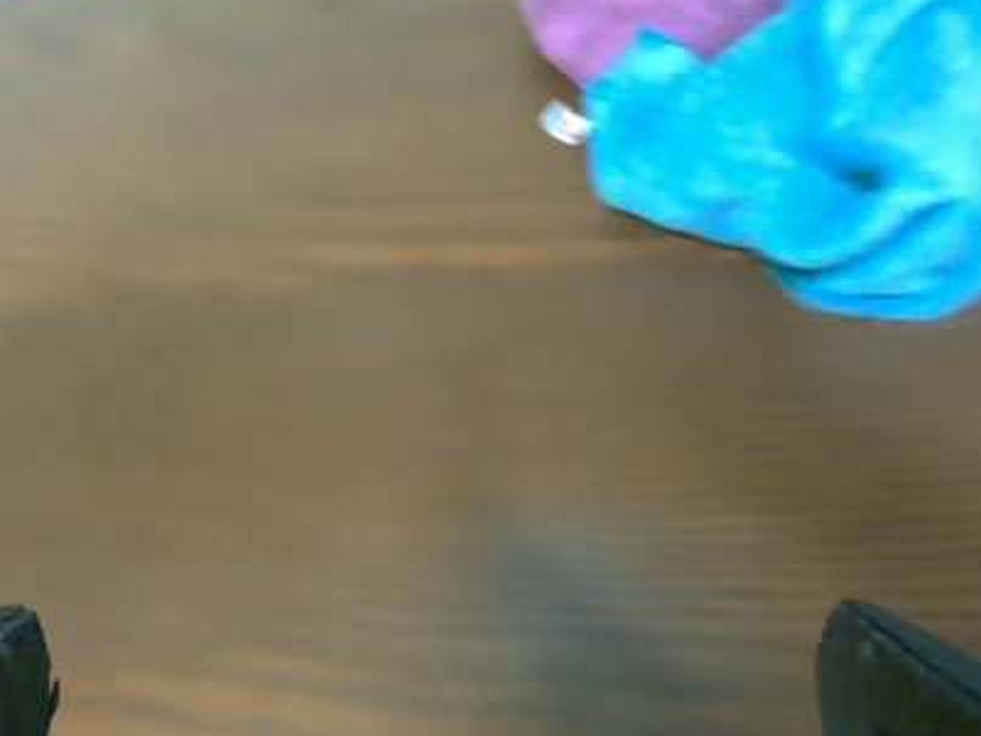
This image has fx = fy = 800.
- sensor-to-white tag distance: 36.1cm
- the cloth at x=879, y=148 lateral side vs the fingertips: Right
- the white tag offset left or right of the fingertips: Right: 6.4cm
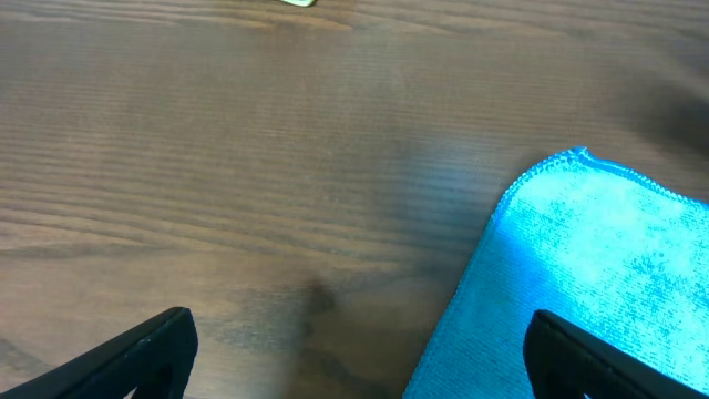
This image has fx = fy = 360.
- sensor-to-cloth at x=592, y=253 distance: 18.1cm
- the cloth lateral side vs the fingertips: Right
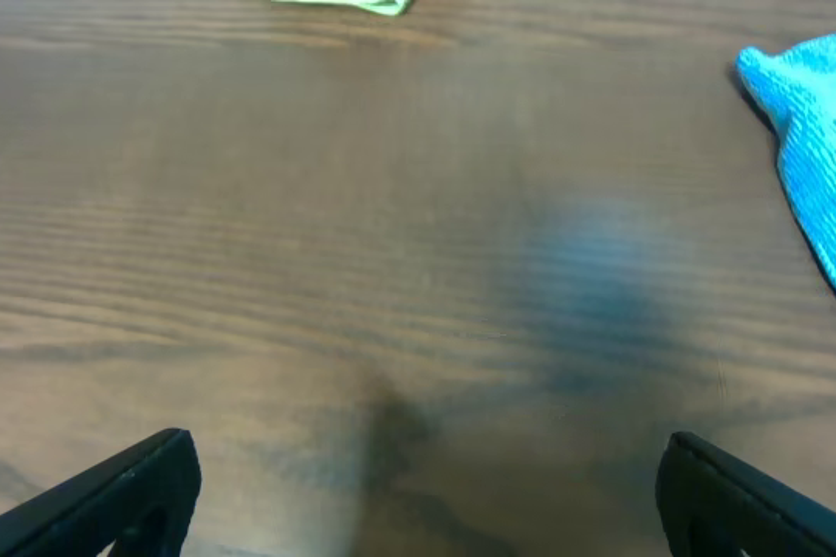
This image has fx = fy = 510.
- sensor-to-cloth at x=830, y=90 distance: 21.6cm
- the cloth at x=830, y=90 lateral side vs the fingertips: Right
